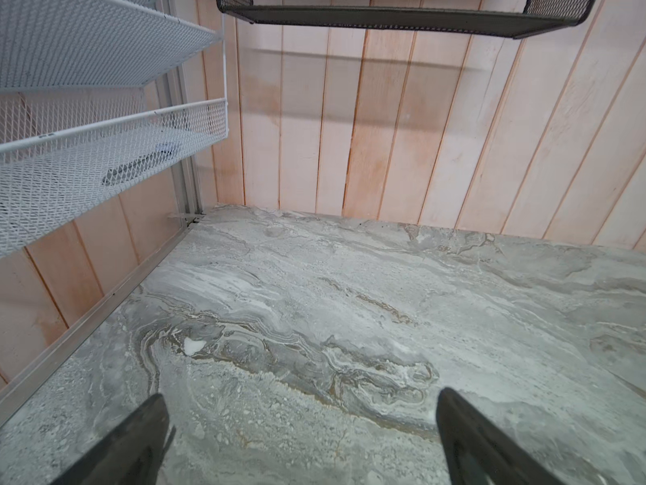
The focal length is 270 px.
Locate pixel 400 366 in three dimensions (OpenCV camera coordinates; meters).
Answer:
(0.071, 0.108, 0.256)

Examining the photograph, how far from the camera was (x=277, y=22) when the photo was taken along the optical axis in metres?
0.322

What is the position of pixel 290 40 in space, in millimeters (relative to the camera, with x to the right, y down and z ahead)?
(-50, -276, 403)

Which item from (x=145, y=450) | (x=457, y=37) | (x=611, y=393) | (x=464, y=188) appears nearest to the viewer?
(x=145, y=450)

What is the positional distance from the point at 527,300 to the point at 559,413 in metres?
0.147

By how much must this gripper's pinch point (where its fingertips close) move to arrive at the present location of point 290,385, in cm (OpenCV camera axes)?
(-2.0, 6.1, 13.4)

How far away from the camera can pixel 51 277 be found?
27.2 cm

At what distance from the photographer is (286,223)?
1.522 feet

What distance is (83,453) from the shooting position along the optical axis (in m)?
0.168

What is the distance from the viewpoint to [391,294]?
33.9 centimetres

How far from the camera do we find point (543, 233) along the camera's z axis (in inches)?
19.85

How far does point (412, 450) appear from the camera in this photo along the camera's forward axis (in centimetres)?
19.9

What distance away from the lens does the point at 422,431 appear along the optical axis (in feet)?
0.689

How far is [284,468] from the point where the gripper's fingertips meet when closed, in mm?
126

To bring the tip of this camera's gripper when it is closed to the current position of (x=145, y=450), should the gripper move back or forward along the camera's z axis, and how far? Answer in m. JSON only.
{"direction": "back", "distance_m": 0.018}

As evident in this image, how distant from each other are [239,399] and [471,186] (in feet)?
1.510

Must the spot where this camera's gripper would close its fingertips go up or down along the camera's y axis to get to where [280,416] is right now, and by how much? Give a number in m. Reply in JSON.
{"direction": "down", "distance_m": 0.073}

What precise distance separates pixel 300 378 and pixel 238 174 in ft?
1.224

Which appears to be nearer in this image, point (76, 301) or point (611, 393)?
point (611, 393)

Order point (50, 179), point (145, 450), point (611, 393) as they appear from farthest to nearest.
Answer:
point (611, 393) > point (50, 179) > point (145, 450)

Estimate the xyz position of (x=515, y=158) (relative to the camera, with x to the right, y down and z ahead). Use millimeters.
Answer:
(299, -122, 457)

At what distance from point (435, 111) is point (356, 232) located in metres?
0.208

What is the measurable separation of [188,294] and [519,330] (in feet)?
1.213

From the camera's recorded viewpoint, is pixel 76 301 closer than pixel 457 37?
Yes

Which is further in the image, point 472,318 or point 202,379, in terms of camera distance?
point 472,318

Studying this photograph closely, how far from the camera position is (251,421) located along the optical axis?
199mm

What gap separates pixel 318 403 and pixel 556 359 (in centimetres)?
24.2
